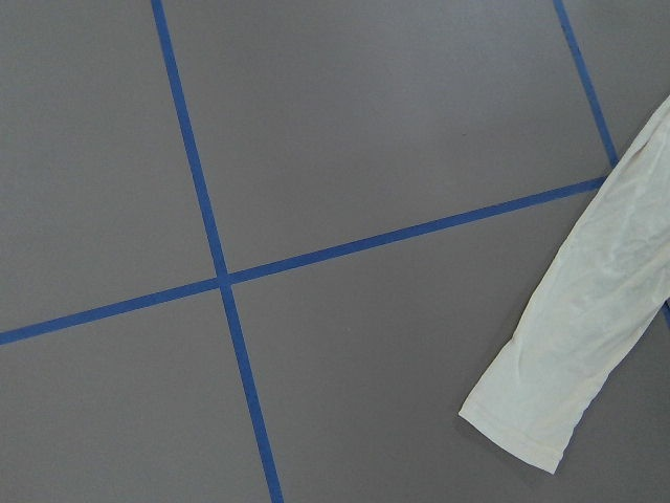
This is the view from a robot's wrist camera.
Q1. Camera distance of pixel [364, 385]? [m] Digits only.
A1. 0.431

Q2. Camera distance of pixel [171, 196]? [m] Digits only.
A2. 0.441

Q3. Camera distance of pixel [572, 372]? [m] Digits only.
A3. 0.442

Q4. Camera distance of pixel [166, 362]? [m] Digits only.
A4. 0.419

Q5. Camera distance of pixel [331, 200]? [m] Digits only.
A5. 0.453

